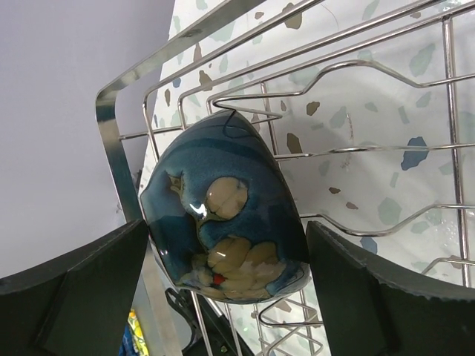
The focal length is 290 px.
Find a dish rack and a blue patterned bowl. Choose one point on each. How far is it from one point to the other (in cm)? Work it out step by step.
Dish rack: pixel (198, 30), depth ≈ 11.5 cm
Blue patterned bowl: pixel (226, 230), depth ≈ 11.8 cm
Offset in the image plane ≈ 8.1 cm
Depth offset = 11.8 - 11.5 = 0.3 cm
Straight-line distance = √(offset in the image plane² + depth offset²) = √(8.1² + 0.3²) = 8.1 cm
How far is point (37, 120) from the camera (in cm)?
31.0
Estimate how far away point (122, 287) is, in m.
0.12
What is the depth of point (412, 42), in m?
0.16
